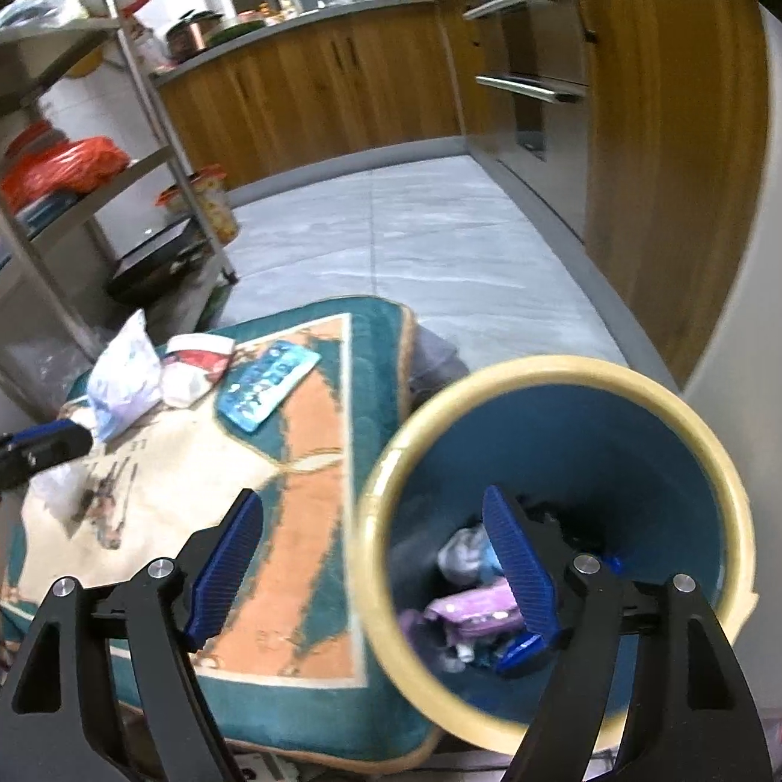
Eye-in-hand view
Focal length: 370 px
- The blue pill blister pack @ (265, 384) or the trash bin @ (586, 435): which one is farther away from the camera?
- The blue pill blister pack
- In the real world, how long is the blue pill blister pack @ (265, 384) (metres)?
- Around 0.10 metres
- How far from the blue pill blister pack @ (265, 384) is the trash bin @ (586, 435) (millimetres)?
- Around 288 millimetres
